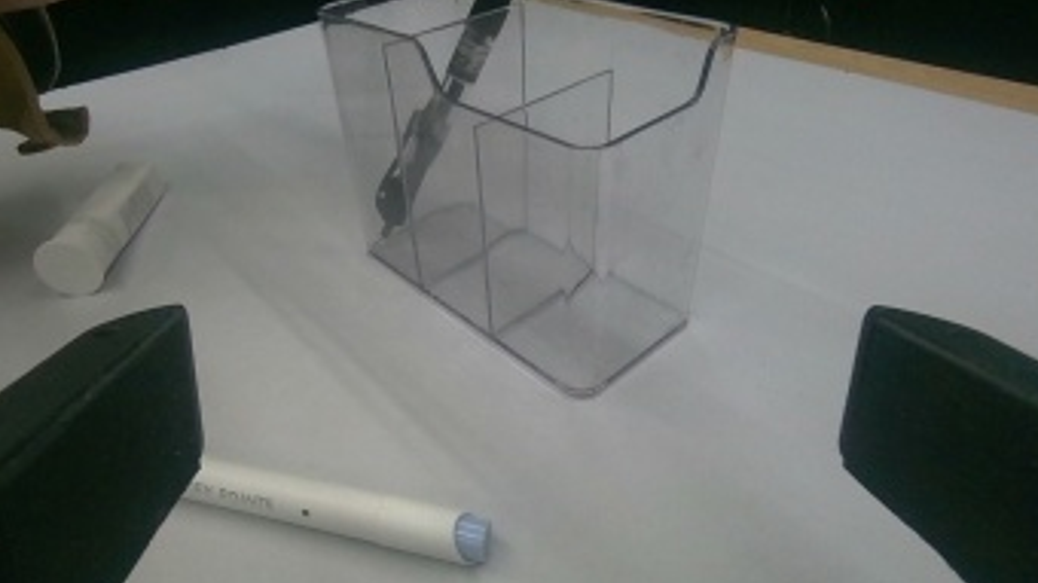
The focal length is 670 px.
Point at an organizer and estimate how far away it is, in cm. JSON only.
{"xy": [544, 233], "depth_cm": 18.3}
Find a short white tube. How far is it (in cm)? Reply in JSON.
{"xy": [77, 254], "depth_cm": 27.2}
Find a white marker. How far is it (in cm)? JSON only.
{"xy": [401, 523], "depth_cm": 16.8}
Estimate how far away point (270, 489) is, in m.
0.181
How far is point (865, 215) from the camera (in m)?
0.281
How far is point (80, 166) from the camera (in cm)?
38.8
